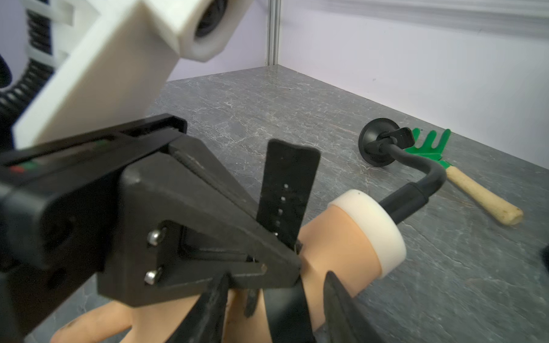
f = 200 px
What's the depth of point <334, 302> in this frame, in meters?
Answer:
About 0.078 meters.
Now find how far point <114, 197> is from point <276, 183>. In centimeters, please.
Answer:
Straight line: 5.7 centimeters.
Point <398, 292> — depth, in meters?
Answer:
Maybe 0.180 meters.
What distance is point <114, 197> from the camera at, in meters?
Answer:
About 0.070 meters from the camera.
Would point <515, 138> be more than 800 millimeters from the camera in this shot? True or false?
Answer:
False.
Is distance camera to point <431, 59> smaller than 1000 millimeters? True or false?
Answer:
True.
